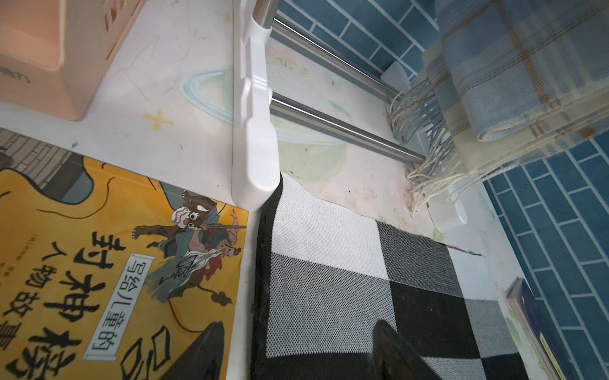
what is distance of the picture book near (82, 246) to the camera
A. 7.9 cm B. 4.7 cm C. 13.2 cm
C
Can you tell how far the scarf near (330, 279) is from the camera?
A. 38.8 cm B. 21.3 cm C. 6.4 cm D. 11.7 cm
B
How much more remote from the camera is the spot at (283, 13) than the spot at (101, 29)?
A. 23.8 cm B. 2.5 cm C. 5.3 cm D. 11.2 cm
A
Do you think the spot at (434, 40) or the spot at (165, 123) is closer to the camera?
A. the spot at (165, 123) B. the spot at (434, 40)
A
